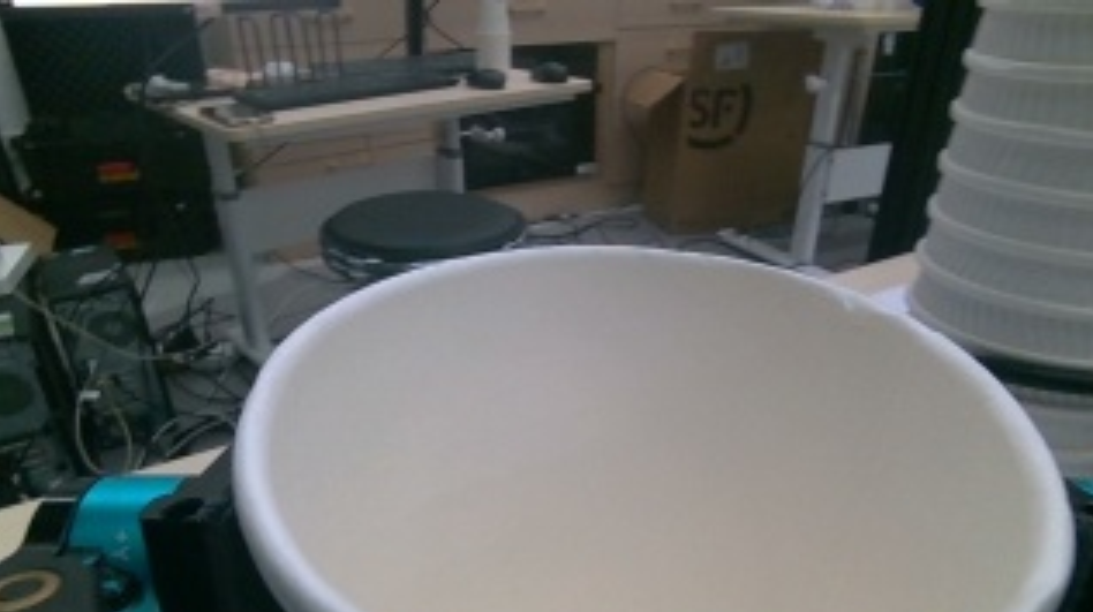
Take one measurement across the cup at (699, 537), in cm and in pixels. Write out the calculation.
Real size ≈ 6.9 cm
Edges: (247, 537), (1070, 537)
Apparent size = 1070 - 247 = 823 px
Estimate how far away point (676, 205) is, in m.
2.65
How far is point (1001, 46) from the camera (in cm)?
19.7
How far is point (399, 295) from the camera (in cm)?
8.7
